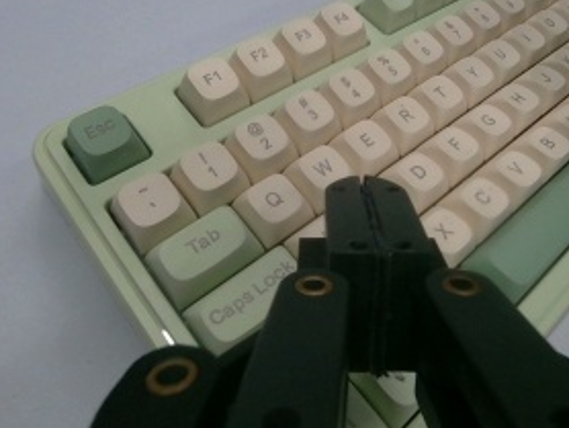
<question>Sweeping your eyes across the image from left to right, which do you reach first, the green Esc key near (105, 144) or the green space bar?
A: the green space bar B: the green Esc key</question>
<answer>B</answer>
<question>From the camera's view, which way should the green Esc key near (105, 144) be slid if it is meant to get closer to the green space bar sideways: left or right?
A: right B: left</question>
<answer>A</answer>
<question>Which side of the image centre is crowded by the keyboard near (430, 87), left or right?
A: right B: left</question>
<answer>A</answer>
